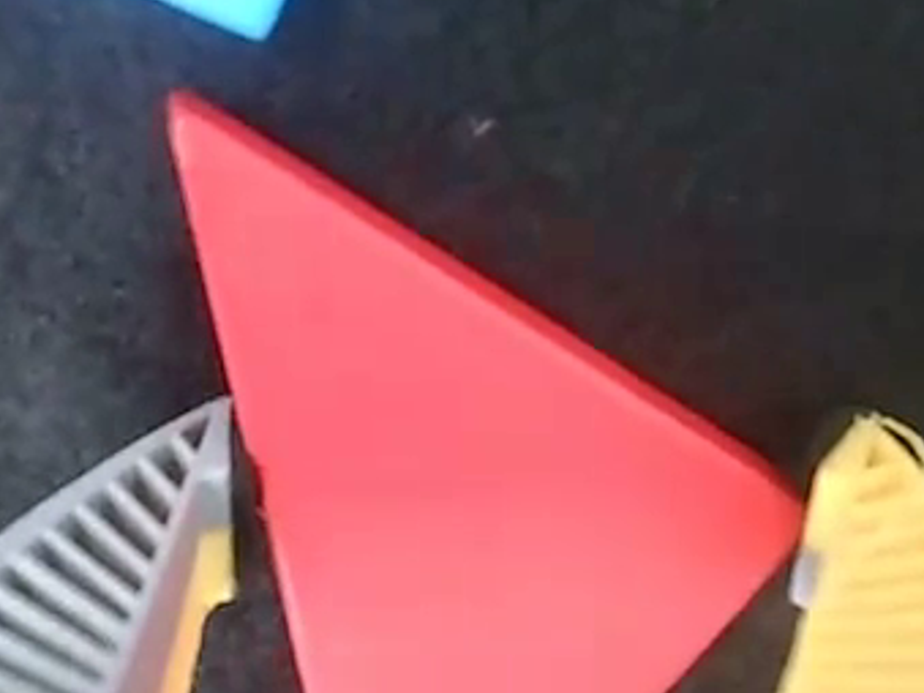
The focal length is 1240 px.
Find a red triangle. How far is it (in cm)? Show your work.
Location: (516, 541)
Endpoints: (268, 518), (694, 414)
Size in pixels = √((694 − 268)² + (518 − 414)²) = 439 px
Real size ≈ 3.9 cm
Depth = focal length × real size ÷ size in pixels = 1240 × 3.9 ÷ 439 = 11.0 cm
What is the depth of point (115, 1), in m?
0.10
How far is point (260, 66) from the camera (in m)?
0.10
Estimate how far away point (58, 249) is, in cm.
10.6
